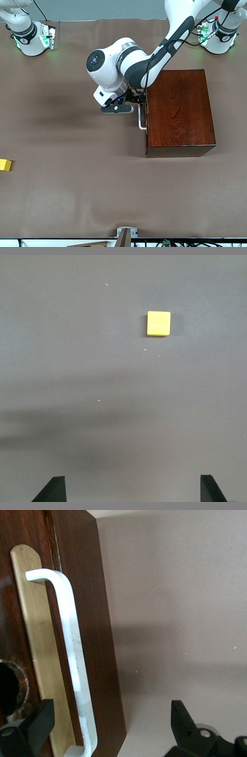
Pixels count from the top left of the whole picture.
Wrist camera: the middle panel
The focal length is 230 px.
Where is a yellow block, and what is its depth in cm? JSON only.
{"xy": [159, 323], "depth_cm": 50.0}
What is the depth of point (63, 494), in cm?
15.5
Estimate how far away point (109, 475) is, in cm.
63.3
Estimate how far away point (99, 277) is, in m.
0.525
